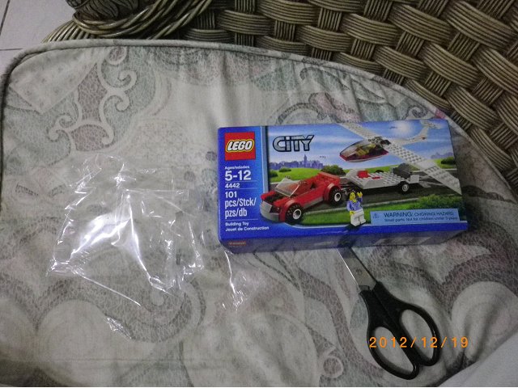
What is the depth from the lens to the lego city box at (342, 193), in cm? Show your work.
Edges: (217, 192), (460, 183)
True size across the line of sight ~ 29.2 cm
Size in pixels = sqrt((460 - 217)**2 + (192 - 183)**2) = 243 px
Focal length ~ 420 px
Distance = focal length * true size / size in pixels = 420 * 29.2 / 243 = 50.5 cm
